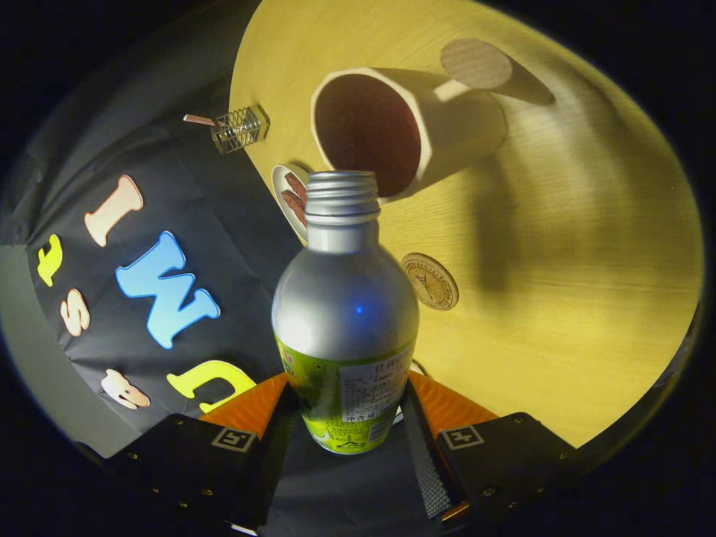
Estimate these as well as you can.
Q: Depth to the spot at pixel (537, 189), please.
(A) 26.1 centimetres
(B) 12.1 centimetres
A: B
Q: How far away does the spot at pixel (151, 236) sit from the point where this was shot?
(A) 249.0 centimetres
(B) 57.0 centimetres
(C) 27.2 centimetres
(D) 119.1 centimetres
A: B
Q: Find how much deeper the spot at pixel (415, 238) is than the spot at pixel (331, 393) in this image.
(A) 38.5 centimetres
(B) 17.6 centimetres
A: B
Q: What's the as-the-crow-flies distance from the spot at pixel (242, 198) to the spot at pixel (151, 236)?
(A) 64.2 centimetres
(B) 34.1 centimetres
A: B
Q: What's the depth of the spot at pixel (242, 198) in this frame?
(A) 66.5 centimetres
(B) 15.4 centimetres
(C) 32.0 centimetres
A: A
